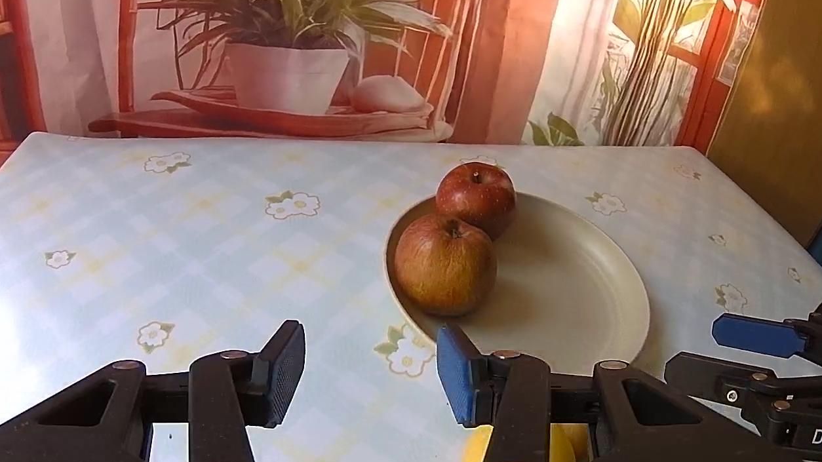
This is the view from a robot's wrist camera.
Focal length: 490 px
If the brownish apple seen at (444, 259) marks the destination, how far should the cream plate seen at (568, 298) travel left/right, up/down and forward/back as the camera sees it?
left 101 mm, up 34 mm, back 47 mm
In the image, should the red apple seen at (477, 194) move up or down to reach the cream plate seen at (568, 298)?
down
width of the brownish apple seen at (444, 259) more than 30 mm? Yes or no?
yes
